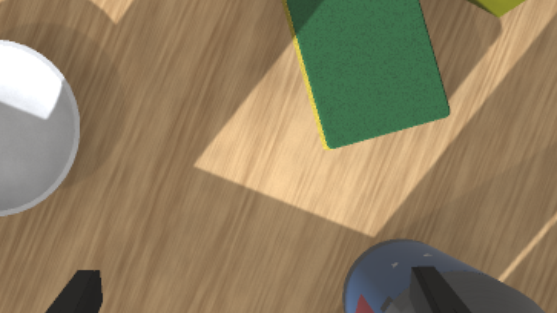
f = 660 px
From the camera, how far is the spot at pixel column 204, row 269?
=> Roughly 15.4 inches.
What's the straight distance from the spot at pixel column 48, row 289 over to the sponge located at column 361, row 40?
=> My estimate is 9.2 inches.
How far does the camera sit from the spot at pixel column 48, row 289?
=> About 15.4 inches.
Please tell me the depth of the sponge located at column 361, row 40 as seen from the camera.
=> It's about 14.1 inches away.
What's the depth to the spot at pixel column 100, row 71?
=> The depth is 15.5 inches.
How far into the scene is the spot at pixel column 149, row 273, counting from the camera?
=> Estimated at 15.4 inches.
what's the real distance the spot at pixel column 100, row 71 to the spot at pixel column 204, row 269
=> Roughly 5.2 inches in a straight line.
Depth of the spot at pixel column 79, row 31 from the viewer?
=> Its depth is about 15.5 inches.
